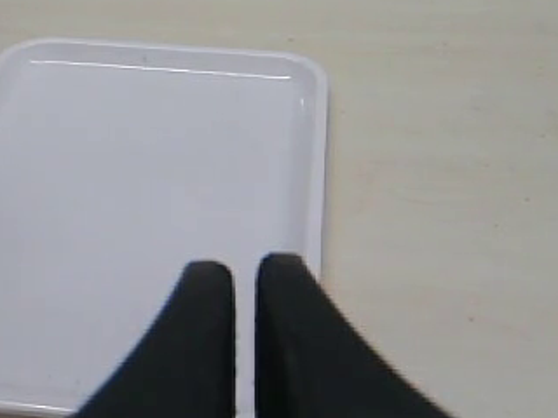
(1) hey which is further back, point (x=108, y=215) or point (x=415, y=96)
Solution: point (x=415, y=96)
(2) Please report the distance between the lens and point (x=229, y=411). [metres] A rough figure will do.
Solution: 0.09
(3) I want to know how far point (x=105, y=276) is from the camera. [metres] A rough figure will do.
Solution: 0.39
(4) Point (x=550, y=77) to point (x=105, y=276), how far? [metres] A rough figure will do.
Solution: 0.31
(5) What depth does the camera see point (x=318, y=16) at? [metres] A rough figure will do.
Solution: 0.59
